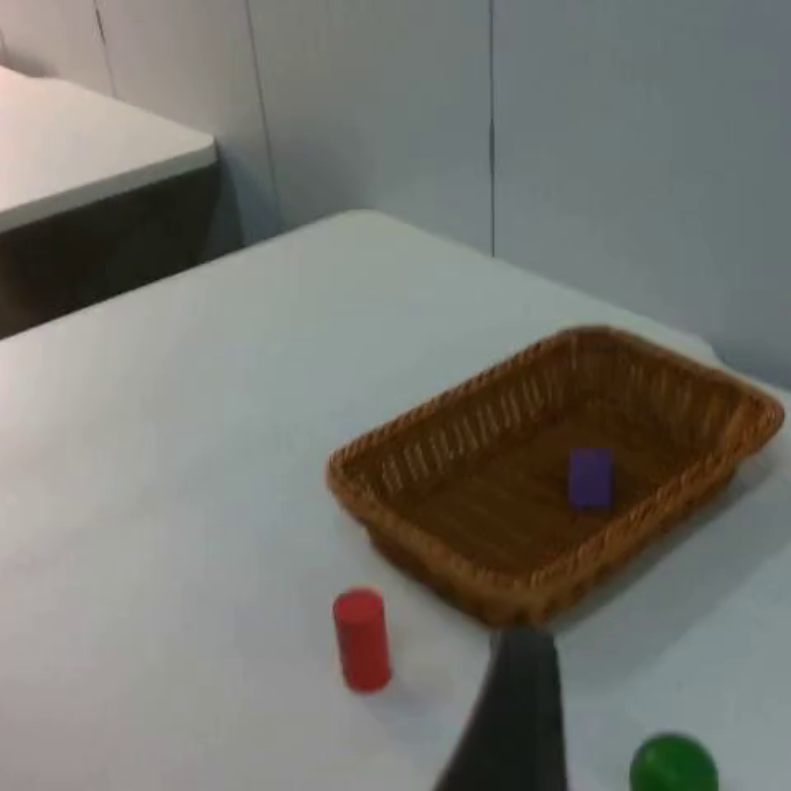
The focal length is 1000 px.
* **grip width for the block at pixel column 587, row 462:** 0.03 meters.
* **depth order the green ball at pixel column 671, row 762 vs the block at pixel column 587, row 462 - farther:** The block.
